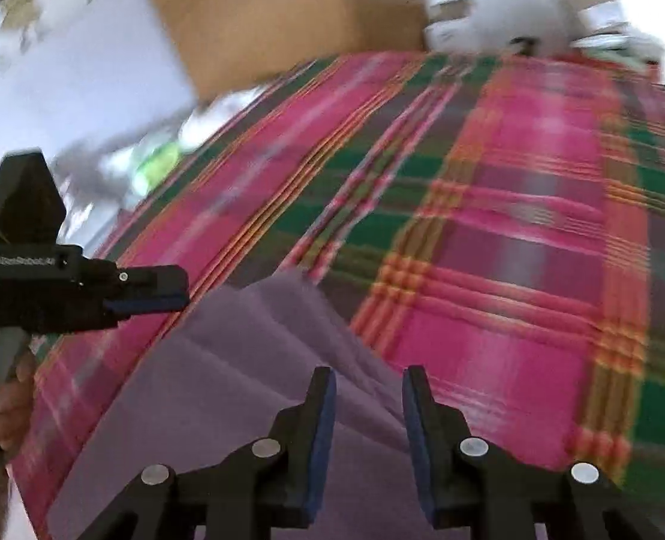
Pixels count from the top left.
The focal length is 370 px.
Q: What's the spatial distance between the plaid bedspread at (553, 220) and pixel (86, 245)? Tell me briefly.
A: About 932 millimeters.
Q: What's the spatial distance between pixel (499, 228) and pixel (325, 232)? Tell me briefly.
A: About 125 millimeters.
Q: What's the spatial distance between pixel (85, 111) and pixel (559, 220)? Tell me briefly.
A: About 1441 millimeters.
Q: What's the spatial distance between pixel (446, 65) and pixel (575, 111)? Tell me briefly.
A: About 224 millimeters.
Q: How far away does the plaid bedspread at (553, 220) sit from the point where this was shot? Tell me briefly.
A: It's 213 millimeters away.
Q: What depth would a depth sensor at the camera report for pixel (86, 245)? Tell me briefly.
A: Close to 758 millimeters.
